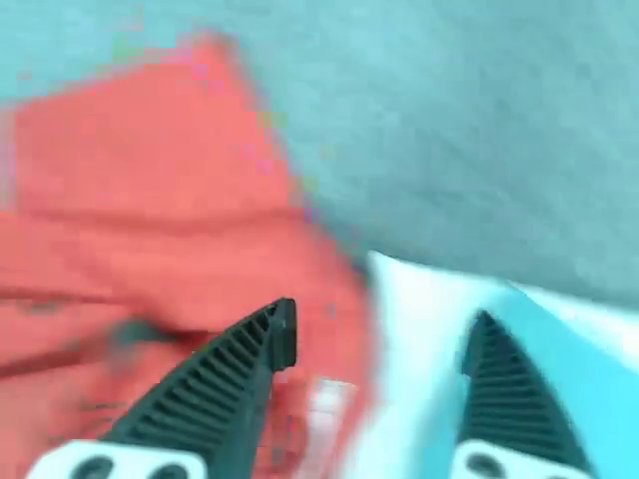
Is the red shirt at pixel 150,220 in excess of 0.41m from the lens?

no

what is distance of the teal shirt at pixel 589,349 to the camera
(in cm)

Around 20.8cm.

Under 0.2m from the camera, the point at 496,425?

yes

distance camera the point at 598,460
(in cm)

20.5cm or so.

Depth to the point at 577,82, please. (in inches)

8.3in.

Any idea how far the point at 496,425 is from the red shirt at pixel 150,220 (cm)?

17.0cm

